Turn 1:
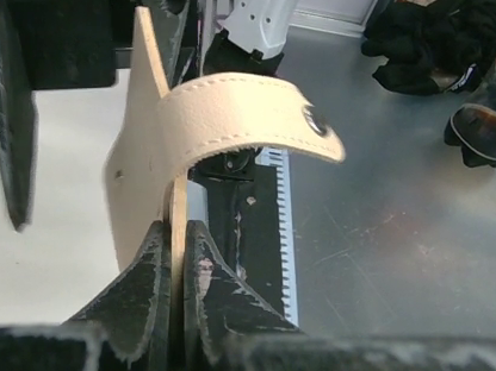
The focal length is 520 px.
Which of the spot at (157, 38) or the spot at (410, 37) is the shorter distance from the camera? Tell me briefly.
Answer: Looks like the spot at (157, 38).
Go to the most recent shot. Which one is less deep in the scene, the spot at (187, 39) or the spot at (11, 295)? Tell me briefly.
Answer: Pretty sure it's the spot at (187, 39).
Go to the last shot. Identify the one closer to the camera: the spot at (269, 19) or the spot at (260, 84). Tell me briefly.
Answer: It's the spot at (260, 84).
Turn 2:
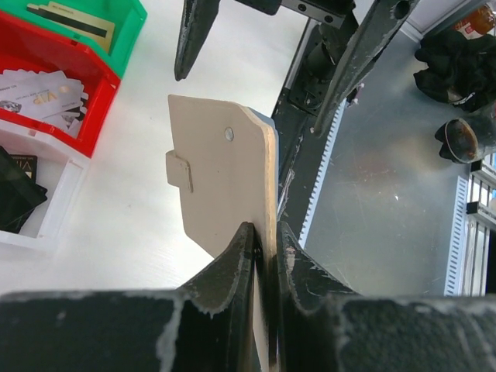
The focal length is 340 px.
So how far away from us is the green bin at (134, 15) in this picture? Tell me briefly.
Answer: It's about 487 mm away.
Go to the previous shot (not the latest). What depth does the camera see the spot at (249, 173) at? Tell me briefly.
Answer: 669 mm or so.
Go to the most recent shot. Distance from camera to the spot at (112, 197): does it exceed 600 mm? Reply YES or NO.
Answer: NO.
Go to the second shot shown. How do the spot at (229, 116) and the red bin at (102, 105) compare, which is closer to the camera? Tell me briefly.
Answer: I'd say the spot at (229, 116).
